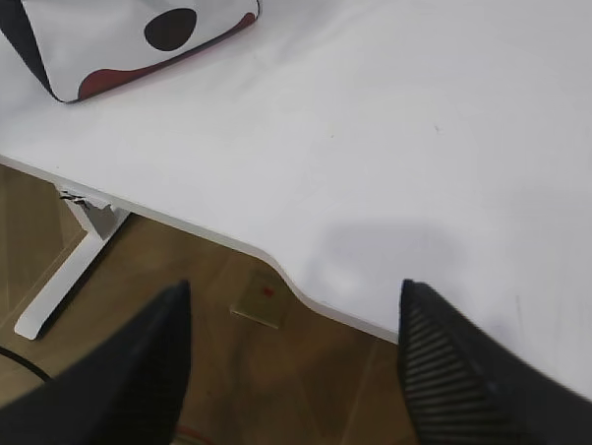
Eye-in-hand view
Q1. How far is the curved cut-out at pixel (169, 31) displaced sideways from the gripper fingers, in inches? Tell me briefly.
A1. I'd say 4.3 inches left.

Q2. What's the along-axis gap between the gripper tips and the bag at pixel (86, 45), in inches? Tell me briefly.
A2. Approx. 14.2 inches.

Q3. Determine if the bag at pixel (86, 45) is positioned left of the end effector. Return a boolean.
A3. True

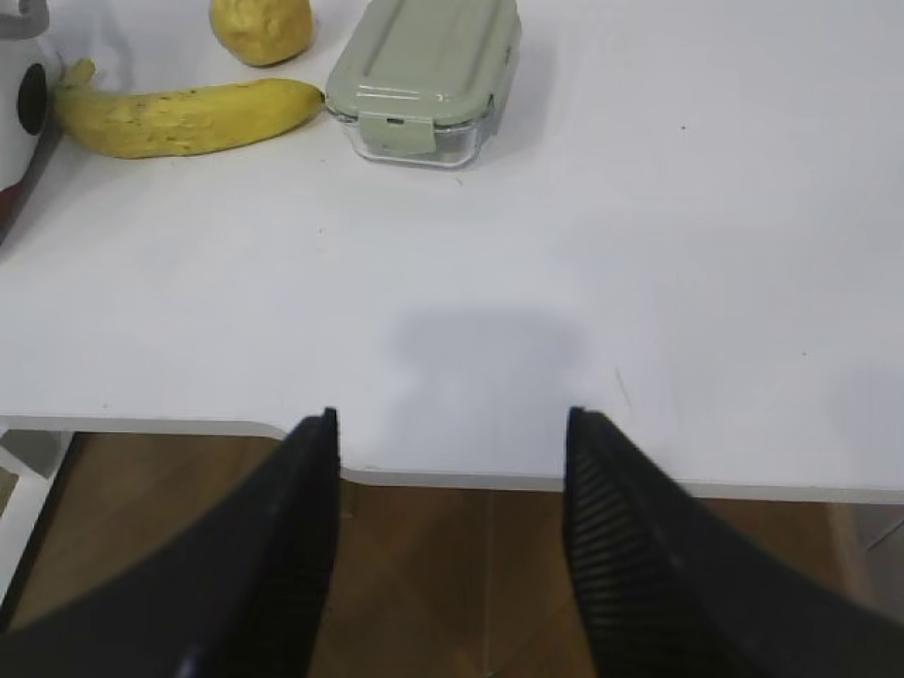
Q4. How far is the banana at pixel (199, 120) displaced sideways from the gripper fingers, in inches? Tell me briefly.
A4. I'd say 6.1 inches left.

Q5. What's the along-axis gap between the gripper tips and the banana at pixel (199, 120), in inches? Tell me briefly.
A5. Approx. 14.5 inches.

